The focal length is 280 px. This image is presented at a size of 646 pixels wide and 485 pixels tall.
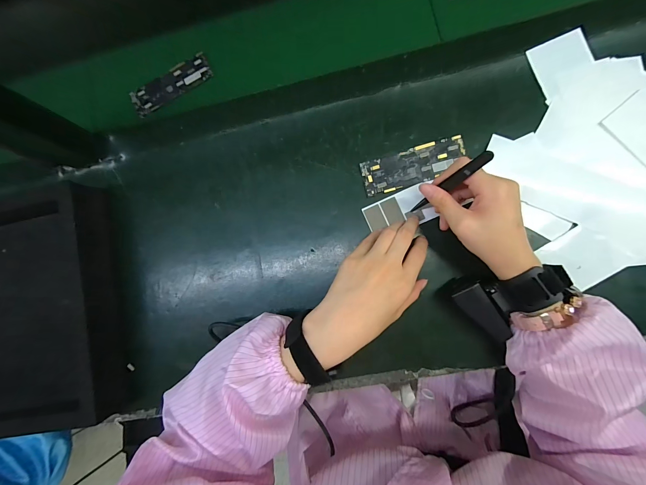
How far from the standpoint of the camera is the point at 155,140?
1.256 ft

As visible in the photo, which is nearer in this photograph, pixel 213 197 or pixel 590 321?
pixel 590 321

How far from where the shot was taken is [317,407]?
1.504 feet

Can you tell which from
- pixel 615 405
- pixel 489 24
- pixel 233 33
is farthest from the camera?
pixel 233 33

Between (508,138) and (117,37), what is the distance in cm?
65.8

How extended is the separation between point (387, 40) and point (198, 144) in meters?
0.294

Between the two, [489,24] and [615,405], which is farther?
[489,24]

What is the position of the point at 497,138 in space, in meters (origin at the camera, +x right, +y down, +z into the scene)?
(0.208, -0.124, 0.328)

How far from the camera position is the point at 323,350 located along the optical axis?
0.252 meters

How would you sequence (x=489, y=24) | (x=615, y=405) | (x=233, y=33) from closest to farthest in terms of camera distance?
(x=615, y=405)
(x=489, y=24)
(x=233, y=33)

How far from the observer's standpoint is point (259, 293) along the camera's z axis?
35.2cm

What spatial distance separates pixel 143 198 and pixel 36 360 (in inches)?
11.89

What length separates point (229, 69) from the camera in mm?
391

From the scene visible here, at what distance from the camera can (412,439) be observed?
358 mm

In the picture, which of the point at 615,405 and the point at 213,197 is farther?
the point at 213,197

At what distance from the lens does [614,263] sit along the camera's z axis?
0.302 meters

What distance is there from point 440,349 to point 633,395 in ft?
0.498

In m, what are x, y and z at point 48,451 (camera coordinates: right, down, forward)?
(-0.611, 0.465, 0.612)

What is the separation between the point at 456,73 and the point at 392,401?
45.3 cm

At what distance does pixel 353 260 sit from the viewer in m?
0.282

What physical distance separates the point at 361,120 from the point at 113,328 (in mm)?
409

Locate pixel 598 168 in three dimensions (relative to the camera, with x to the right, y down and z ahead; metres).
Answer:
(0.309, -0.083, 0.309)

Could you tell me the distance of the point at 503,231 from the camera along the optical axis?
0.247 meters
